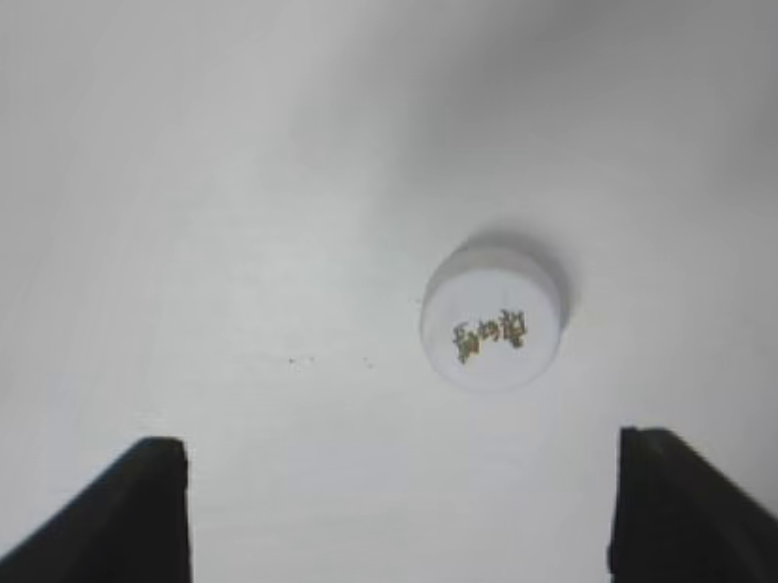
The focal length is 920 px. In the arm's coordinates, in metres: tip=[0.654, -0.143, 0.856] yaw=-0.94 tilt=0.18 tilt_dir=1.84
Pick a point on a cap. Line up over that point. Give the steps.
Cap: pixel (491, 326)
Where the gripper would land: (444, 345)
Error right in the picture ≈ 0.008 m
Error up in the picture ≈ 0.004 m
Picture right, in the arm's axes = (cos(yaw), sin(yaw)) = (cos(-0.94), sin(-0.94)) = (0.590, -0.808)
Picture up, in the arm's axes = (-sin(yaw), cos(yaw)) = (0.808, 0.590)
Move = error right × picture right + error up × picture up = 0.008 × (0.590, -0.808) + 0.004 × (0.808, 0.590) = (0.008, -0.004) m
Target = tip + move = (0.654, -0.143) + (0.008, -0.004) = (0.662, -0.147) m
Length of the move = √(0.008² + (-0.004)²) = 0.009 m
Lined up to begin with (within 0.02 m)? 0.009 < 0.02, so yes
